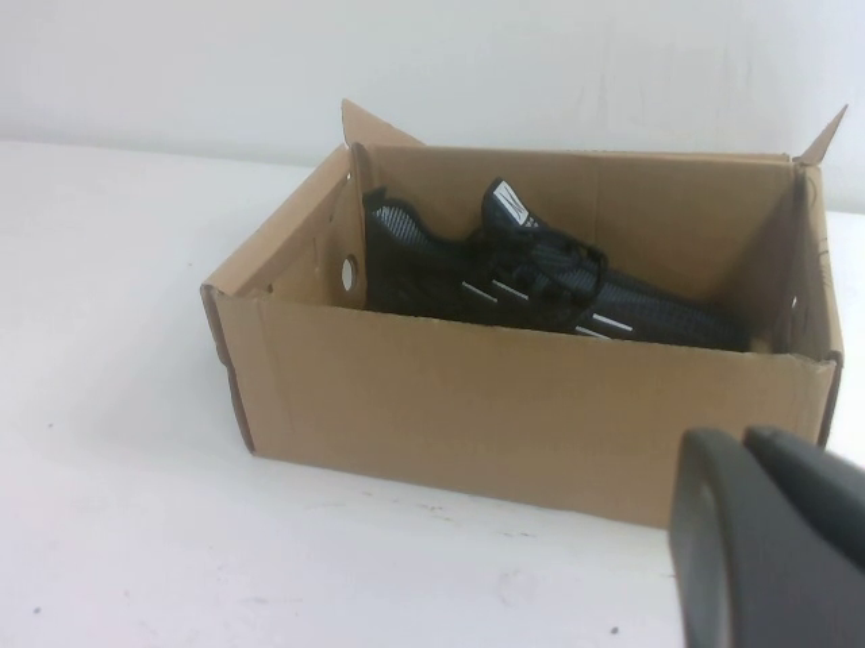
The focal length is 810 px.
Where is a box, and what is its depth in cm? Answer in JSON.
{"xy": [512, 405], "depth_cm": 40.8}
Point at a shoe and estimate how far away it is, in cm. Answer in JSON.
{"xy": [541, 277], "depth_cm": 51.9}
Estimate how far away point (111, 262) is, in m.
0.74
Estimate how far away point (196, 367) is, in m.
0.60
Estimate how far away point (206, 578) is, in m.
0.44
